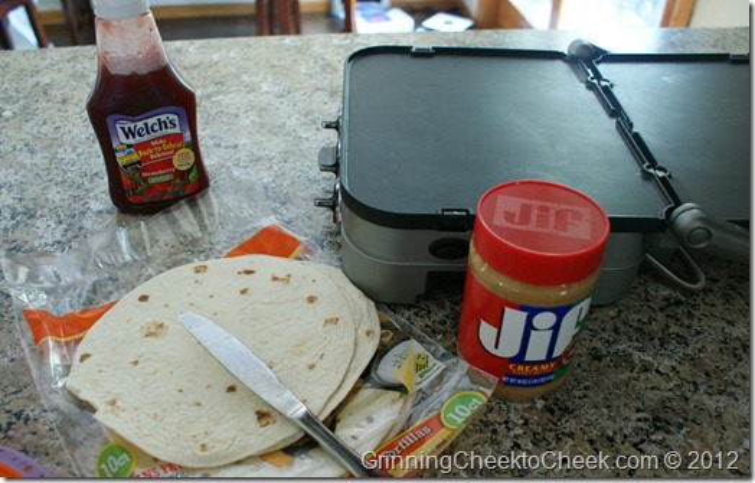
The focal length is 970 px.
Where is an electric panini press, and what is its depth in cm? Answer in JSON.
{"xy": [545, 136], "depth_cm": 76.5}
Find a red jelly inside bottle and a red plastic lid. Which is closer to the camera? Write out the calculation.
Red jelly inside bottle: at (144, 120), depth ≈ 74.4 cm
Red plastic lid: at (541, 232), depth ≈ 59.1 cm
Depths: 59.1 < 74.4
Closer: red plastic lid
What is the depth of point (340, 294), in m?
0.714
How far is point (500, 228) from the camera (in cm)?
59.5
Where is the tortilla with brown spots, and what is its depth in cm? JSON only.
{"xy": [196, 385], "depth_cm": 64.9}
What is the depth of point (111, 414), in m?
0.628
